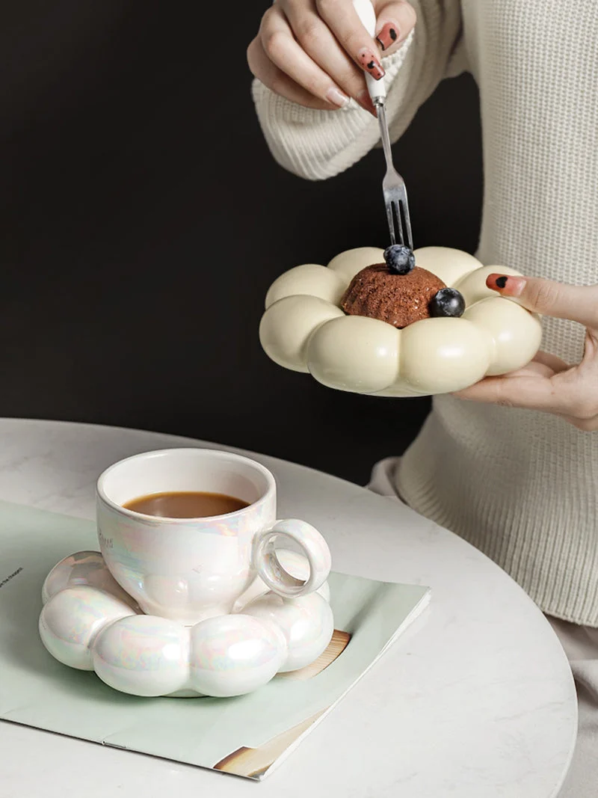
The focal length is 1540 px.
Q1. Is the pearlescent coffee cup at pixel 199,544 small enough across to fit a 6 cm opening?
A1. no

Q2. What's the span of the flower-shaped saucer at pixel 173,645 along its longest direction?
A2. 13.2 cm

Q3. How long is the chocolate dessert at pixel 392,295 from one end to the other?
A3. 5.5 cm

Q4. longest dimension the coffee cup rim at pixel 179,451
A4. 8.5 cm

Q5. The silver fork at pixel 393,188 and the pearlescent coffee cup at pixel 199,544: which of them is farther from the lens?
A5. the silver fork

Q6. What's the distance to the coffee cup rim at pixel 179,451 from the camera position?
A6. 77.0 cm

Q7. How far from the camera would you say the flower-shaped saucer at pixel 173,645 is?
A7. 69.4 cm

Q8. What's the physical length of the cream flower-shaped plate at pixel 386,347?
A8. 14.8 cm

